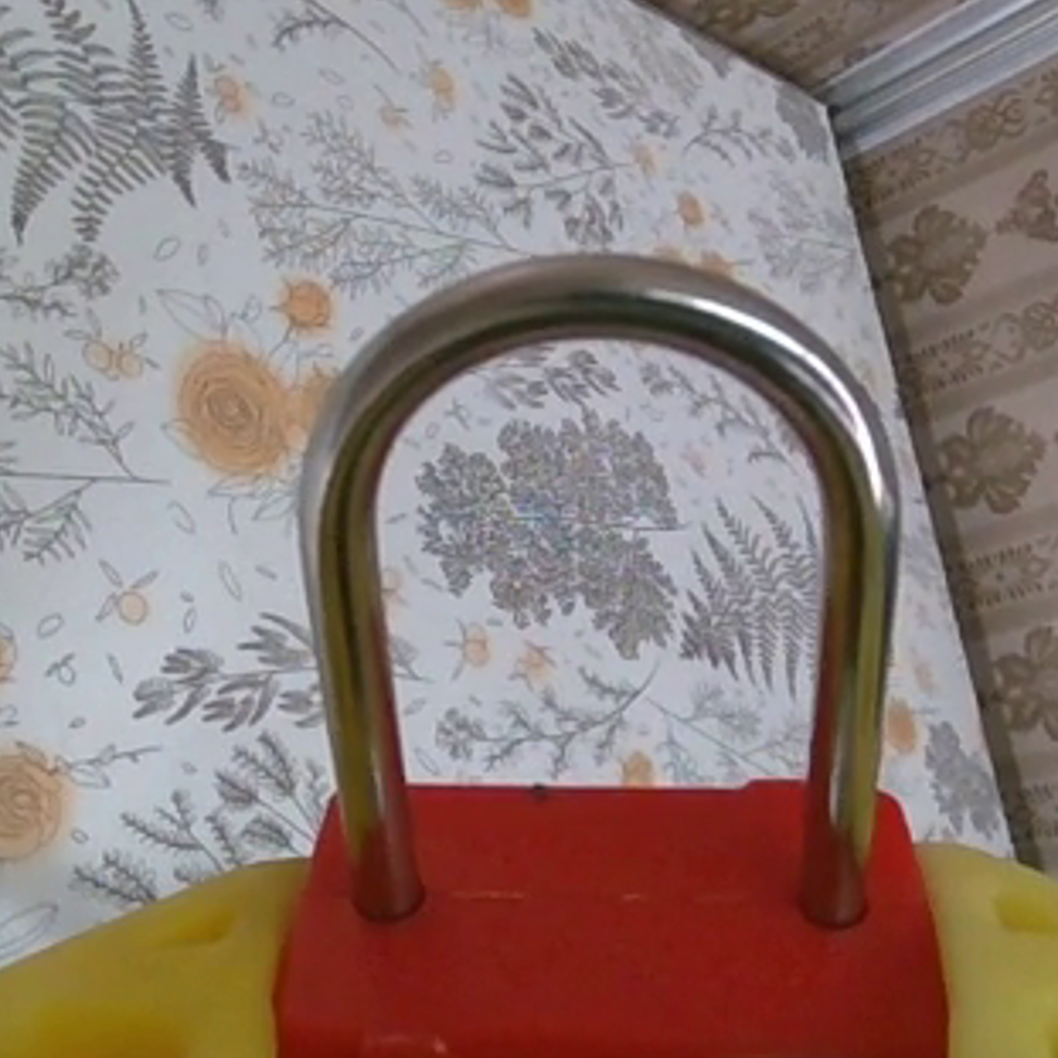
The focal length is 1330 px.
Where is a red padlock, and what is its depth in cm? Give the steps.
Location: (580, 1042)
Edge pixels: (338, 762), (875, 762)
Apparent size = 875 - 338 = 537 px
Physical size ~ 3.1 cm
Distance = focal length * physical size / apparent size = 1330 * 3.1 / 537 = 7.7 cm
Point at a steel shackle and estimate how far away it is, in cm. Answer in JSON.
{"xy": [620, 297], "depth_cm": 6.3}
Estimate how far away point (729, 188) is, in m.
0.733
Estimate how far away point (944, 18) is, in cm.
83.7
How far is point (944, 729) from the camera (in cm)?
71.8
